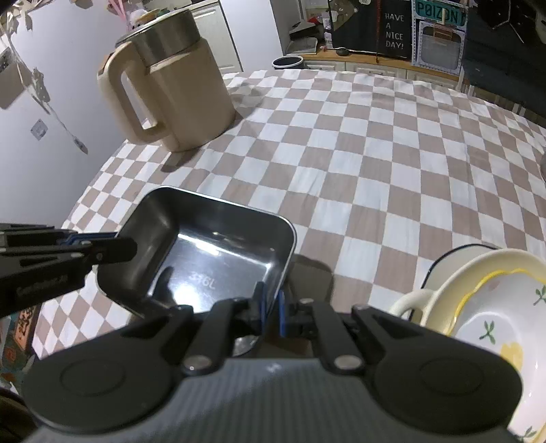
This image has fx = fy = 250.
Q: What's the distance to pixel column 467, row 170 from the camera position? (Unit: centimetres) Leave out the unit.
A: 25.0
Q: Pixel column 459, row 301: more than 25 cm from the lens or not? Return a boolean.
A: false
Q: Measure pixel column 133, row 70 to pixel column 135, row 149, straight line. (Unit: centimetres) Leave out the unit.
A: 20.9
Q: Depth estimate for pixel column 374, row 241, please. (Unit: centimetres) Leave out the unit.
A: 23.4
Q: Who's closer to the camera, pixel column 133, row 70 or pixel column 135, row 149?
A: pixel column 133, row 70
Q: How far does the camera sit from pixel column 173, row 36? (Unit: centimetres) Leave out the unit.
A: 24.2
